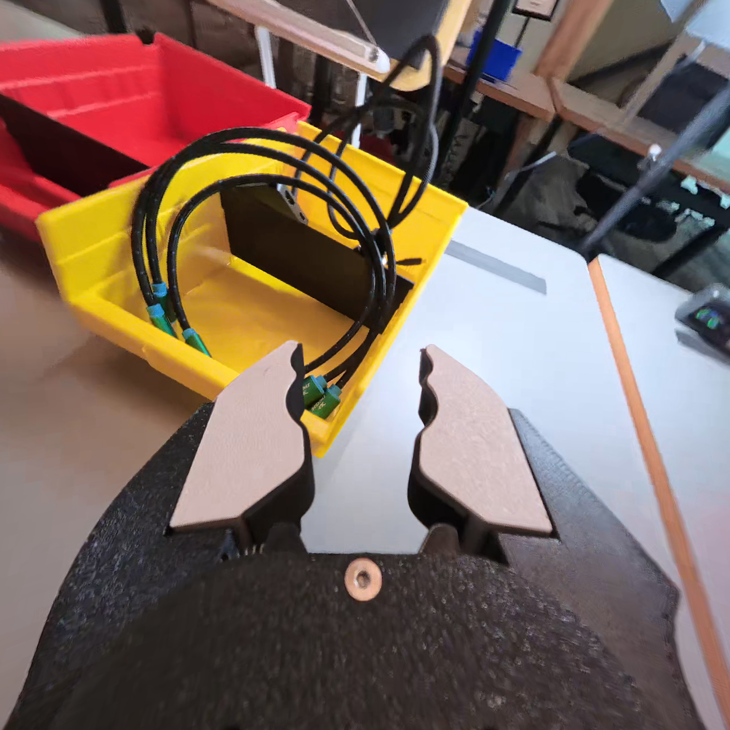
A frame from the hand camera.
Comparing the point at <369, 86> with the point at <580, 563>, the object at greater depth is the point at <369, 86>.
The actual distance between the point at <706, 81> and the point at <369, 86> is close to sixty-eight inches.
From where the picture was taken, the point at <172, 540> is about two inches away.
Relative to the camera, the point at <253, 433> sits at a depth of three inches.
The distance from the point at <172, 540> to the point at <253, 433> is one inch.
